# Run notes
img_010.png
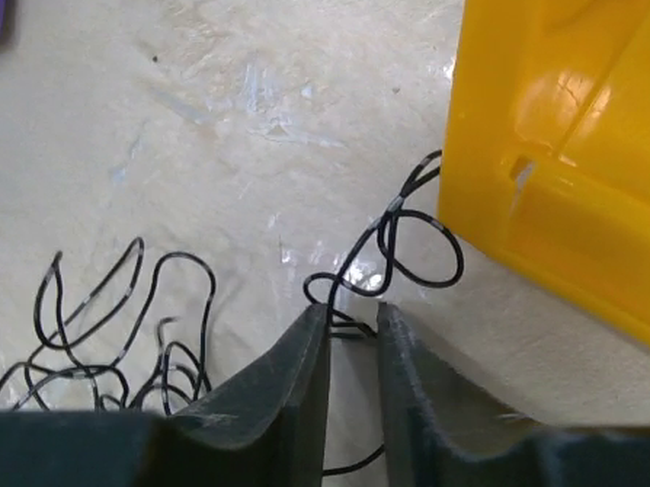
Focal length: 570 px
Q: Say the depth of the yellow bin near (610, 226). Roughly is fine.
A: Close to 91 millimeters.
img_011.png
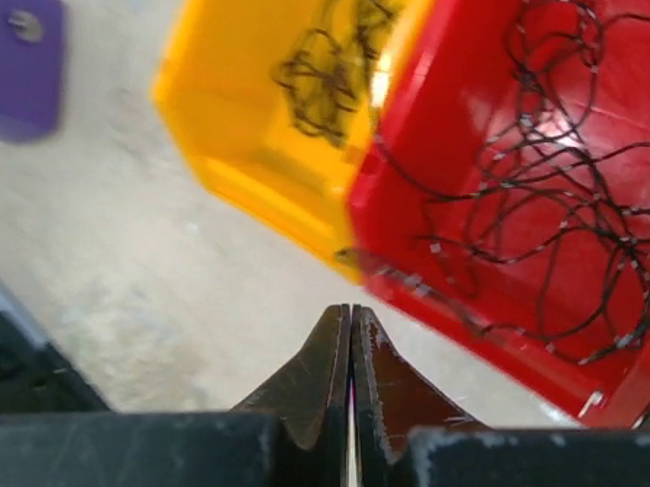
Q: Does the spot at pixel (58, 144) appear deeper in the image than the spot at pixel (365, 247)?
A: Yes.
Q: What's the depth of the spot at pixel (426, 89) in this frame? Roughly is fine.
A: Roughly 204 millimeters from the viewpoint.
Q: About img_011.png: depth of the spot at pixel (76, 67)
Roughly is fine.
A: Around 440 millimeters.
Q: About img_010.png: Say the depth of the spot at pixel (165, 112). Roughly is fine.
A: Roughly 188 millimeters from the viewpoint.
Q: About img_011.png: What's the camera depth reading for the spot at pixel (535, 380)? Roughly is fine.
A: Roughly 211 millimeters.
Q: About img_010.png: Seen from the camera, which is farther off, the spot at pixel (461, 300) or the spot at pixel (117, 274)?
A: The spot at pixel (117, 274) is the more distant one.
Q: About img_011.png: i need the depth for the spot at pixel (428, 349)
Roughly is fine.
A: I'd say 277 millimeters.
